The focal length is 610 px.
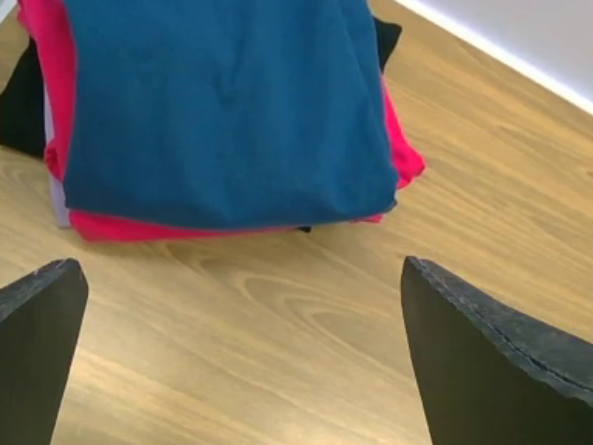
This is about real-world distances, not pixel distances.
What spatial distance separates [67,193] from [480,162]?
1.199 ft

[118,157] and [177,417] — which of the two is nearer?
[118,157]

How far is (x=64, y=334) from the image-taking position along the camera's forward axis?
0.442ft

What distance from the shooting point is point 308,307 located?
459mm

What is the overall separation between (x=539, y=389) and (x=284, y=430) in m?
0.371

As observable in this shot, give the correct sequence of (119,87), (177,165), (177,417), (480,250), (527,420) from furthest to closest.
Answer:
(480,250) → (177,417) → (177,165) → (119,87) → (527,420)

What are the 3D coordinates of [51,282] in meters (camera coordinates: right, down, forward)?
(-0.052, 0.013, 0.126)

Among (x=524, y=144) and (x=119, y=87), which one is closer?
(x=119, y=87)

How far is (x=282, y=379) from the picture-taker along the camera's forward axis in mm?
438

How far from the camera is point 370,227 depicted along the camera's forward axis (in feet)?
1.628

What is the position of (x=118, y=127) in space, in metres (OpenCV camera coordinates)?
(-0.095, -0.050, 0.317)

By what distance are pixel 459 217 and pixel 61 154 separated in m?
0.330

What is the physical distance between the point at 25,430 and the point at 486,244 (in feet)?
1.526

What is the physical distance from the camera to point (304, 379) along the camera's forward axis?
443 millimetres

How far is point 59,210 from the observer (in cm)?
41.0

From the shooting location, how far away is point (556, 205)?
0.563m

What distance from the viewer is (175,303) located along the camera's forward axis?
16.90 inches

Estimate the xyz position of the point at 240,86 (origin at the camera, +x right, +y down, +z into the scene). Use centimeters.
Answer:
(-3.2, -7.9, 34.7)

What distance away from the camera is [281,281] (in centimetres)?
45.9

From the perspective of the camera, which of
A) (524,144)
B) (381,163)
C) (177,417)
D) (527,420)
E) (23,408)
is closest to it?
(527,420)

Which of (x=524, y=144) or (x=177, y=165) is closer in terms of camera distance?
(x=177, y=165)

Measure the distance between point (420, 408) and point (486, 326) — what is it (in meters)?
0.389

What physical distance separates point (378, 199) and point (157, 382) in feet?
0.635
